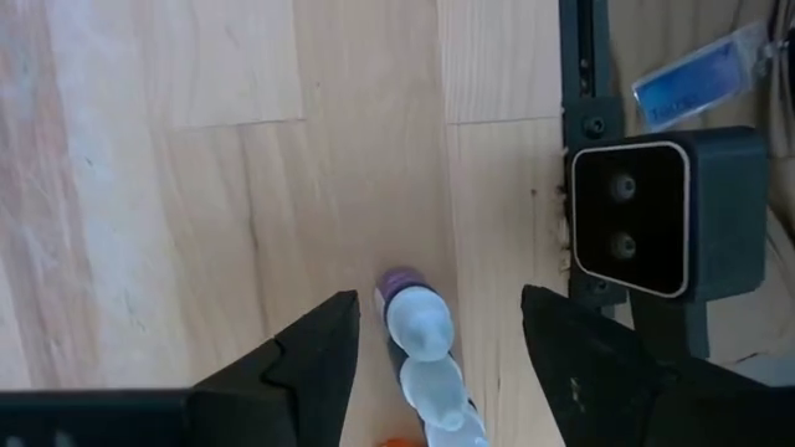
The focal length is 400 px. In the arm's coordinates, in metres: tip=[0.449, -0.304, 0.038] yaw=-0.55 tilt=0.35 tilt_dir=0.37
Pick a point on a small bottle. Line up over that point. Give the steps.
Small bottle: at (415, 311)
Going straight down, the gripper lands at: (437, 297)
Offset right in the image: about -0.008 m
Offset up in the image: about -0.002 m
Image right, in the arm's axes = (cos(yaw), sin(yaw)) = (cos(-0.55), sin(-0.55)) = (0.853, -0.523)
Image up, in the arm's axes = (-sin(yaw), cos(yaw)) = (0.523, 0.853)
Move = offset right * image right + offset up * image up = -0.008 * (0.853, -0.523) + (-0.002) * (0.523, 0.853) = (-0.008, 0.002) m
New position = tip + move = (0.449, -0.304) + (-0.008, 0.002) = (0.441, -0.302) m
Length of the move = sqrt((-0.008)^2 + 0.002^2) = 0.008 m
Lined up to begin with (within 0.02 m)? 0.008 < 0.02, so yes
